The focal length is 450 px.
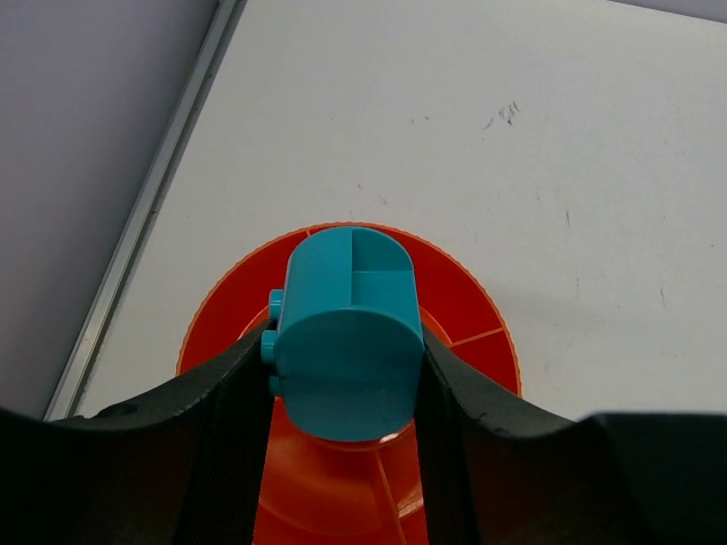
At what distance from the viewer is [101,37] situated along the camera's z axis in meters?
0.286

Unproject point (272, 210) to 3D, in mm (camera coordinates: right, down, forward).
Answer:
(-66, -45, 324)

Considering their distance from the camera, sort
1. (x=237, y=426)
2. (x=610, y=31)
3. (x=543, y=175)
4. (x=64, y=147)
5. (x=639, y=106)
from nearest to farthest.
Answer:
(x=237, y=426) < (x=64, y=147) < (x=543, y=175) < (x=639, y=106) < (x=610, y=31)

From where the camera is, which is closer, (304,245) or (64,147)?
(304,245)

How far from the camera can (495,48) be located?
407 mm

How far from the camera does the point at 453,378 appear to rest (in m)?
0.095

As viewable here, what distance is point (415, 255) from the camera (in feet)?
0.696

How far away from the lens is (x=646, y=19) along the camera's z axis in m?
0.438

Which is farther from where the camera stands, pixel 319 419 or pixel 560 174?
pixel 560 174

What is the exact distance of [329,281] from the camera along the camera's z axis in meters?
0.118

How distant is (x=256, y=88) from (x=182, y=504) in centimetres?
35.7

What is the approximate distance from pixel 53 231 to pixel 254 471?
0.241 m

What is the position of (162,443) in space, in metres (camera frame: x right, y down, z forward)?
(-0.029, 0.025, 0.063)

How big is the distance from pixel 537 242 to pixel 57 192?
0.324 metres

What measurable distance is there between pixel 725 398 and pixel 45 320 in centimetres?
44.7

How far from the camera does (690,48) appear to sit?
42.6cm

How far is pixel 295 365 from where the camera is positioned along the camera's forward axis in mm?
118

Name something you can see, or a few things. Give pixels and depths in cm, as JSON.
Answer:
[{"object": "rounded teal plastic brick", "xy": [350, 335], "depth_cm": 11.3}]
